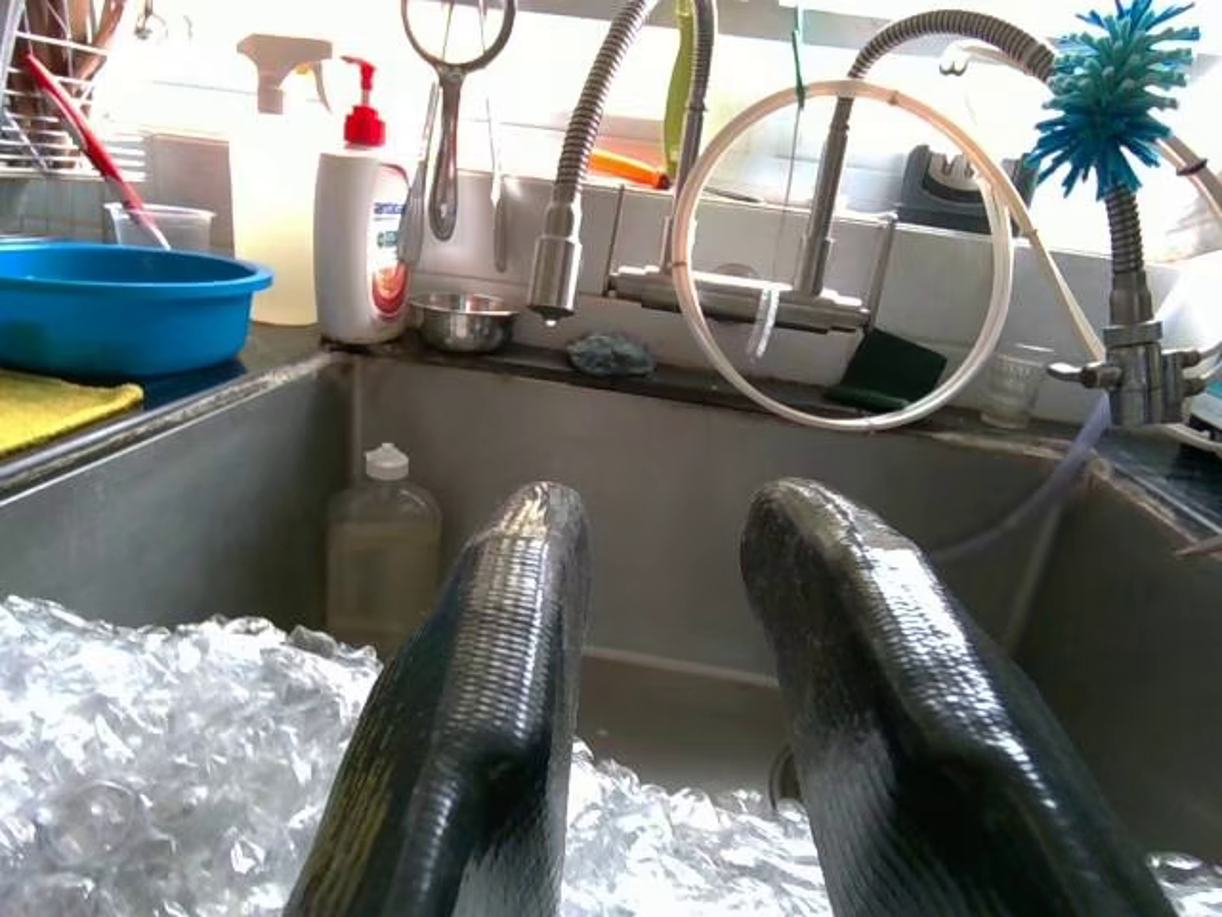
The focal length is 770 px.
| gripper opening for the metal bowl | 6.8 cm |
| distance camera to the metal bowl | 56.9 cm |
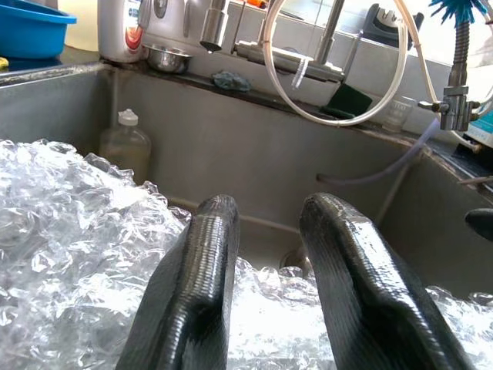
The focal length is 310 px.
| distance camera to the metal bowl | 50.5 cm |
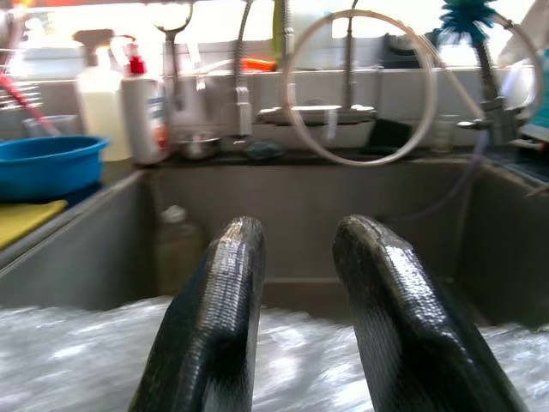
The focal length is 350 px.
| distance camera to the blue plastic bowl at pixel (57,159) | 40.3 cm |
